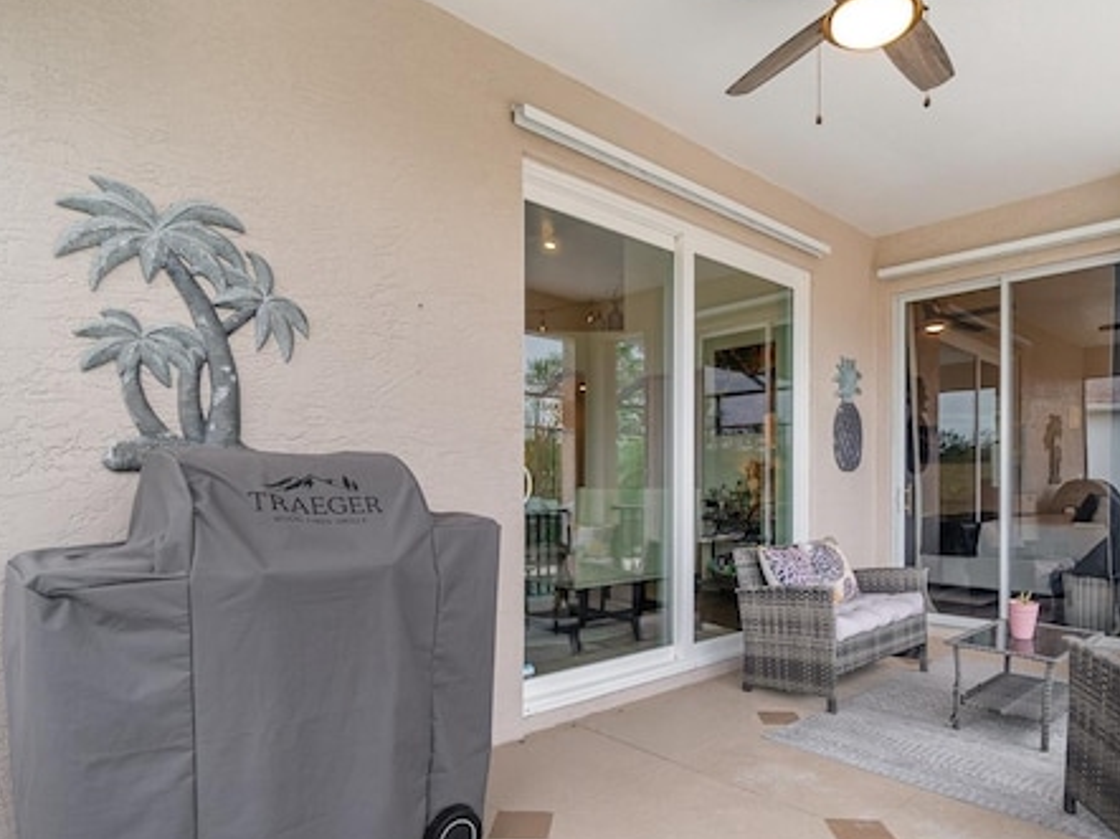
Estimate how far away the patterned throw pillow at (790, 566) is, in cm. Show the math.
Edges: (759, 566), (813, 566)
Real span ≈ 31.6 cm
Span in pixels = 813 − 759 = 54 px
Focal length ≈ 700 px
Depth = focal length × real span ÷ span in pixels = 700 × 31.6 ÷ 54 = 409.6 cm
